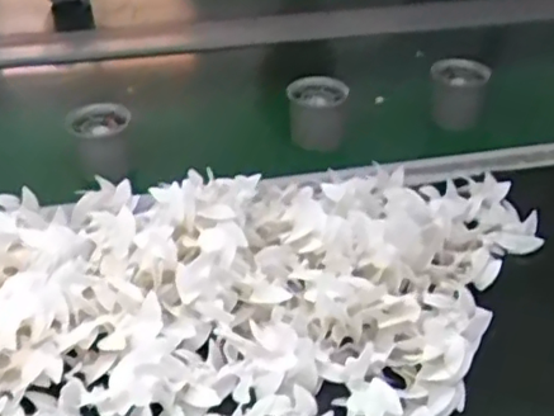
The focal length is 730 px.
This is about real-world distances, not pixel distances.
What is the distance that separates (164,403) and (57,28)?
710 mm

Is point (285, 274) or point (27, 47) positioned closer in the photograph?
point (285, 274)

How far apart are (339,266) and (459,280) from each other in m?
0.102

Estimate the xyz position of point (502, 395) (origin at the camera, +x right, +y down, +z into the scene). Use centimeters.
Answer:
(14.2, 11.8, 46.0)

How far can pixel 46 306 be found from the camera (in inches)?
17.73

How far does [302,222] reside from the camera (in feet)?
1.603

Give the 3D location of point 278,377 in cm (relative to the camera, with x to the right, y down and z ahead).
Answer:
(0.1, 10.2, 44.0)

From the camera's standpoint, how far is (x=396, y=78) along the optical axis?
2.934 feet

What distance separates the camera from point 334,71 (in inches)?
37.62

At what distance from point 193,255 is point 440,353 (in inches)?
6.65

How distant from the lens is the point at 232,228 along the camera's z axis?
1.594ft

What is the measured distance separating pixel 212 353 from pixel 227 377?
1.8cm

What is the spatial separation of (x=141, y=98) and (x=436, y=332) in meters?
0.572

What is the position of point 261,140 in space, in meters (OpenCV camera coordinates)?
(-0.021, -0.093, 0.998)

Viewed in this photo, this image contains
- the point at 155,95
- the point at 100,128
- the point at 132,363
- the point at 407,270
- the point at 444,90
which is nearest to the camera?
the point at 132,363

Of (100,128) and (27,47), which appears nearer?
(100,128)

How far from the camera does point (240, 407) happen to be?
0.426m

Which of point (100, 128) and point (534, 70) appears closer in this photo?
point (100, 128)

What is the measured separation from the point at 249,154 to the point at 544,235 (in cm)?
51.6

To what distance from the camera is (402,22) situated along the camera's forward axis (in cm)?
94.4

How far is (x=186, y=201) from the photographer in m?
0.479

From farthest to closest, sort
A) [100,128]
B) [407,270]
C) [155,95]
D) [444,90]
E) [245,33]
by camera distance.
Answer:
[245,33]
[155,95]
[444,90]
[100,128]
[407,270]

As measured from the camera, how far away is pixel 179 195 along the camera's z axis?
1.572 feet
